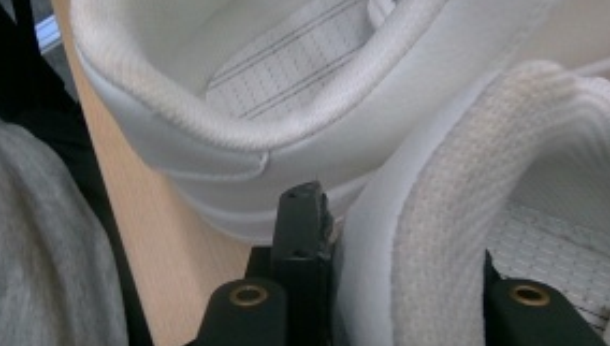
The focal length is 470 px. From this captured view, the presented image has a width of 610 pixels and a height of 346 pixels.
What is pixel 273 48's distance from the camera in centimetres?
17.5

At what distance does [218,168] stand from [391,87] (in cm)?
4.5

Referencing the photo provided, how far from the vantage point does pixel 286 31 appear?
0.17 m

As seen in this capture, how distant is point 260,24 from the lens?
0.569 ft

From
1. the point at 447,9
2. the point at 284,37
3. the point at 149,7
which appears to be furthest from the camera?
the point at 284,37

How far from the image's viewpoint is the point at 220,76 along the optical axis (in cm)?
17.5

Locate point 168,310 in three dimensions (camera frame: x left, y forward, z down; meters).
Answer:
(0.053, 0.180, 0.053)

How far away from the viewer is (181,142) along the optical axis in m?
0.10

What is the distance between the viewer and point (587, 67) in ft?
0.45

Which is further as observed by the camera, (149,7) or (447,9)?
(149,7)

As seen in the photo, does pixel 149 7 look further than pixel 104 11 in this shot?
Yes

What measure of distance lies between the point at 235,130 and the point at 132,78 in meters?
0.02

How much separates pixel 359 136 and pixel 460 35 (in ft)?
0.10

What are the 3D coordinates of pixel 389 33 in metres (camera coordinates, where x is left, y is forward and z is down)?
(-0.018, 0.098, -0.029)

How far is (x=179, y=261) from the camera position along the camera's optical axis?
7.32 inches

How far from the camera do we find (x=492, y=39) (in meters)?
0.10
